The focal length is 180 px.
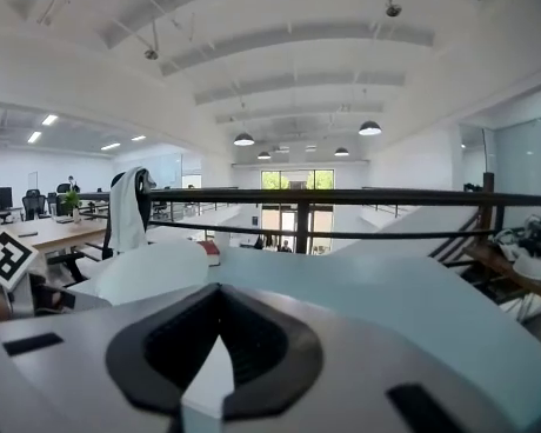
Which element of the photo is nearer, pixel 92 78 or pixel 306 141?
pixel 92 78

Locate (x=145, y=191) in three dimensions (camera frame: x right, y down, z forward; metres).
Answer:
(-0.701, -0.136, 0.833)

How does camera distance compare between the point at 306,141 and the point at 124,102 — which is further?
the point at 306,141

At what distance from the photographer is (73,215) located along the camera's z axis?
1.009 metres

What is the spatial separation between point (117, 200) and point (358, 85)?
18.777ft

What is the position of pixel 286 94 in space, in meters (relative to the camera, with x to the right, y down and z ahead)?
(0.605, -3.429, 4.495)

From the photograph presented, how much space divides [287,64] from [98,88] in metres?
4.014

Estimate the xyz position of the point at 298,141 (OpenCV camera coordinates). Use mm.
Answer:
(1106, -2735, 6377)

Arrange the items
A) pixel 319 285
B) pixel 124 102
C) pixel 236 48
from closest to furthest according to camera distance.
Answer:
pixel 319 285 → pixel 124 102 → pixel 236 48

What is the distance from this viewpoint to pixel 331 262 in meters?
0.699

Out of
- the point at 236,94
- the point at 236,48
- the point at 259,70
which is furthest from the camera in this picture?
the point at 236,94

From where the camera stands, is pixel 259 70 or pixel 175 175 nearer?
pixel 259 70

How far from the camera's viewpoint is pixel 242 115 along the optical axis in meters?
5.352

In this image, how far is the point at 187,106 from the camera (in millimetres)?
4095

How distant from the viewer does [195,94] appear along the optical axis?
417.2 centimetres

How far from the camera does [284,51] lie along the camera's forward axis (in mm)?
2899

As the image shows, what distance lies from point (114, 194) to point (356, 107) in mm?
6460

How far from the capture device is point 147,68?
7.826ft

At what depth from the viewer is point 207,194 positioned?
0.985m

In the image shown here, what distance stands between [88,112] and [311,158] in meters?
6.601

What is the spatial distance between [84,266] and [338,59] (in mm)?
6121

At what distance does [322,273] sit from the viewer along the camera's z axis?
2.015 feet

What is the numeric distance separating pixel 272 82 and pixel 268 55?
102.9cm
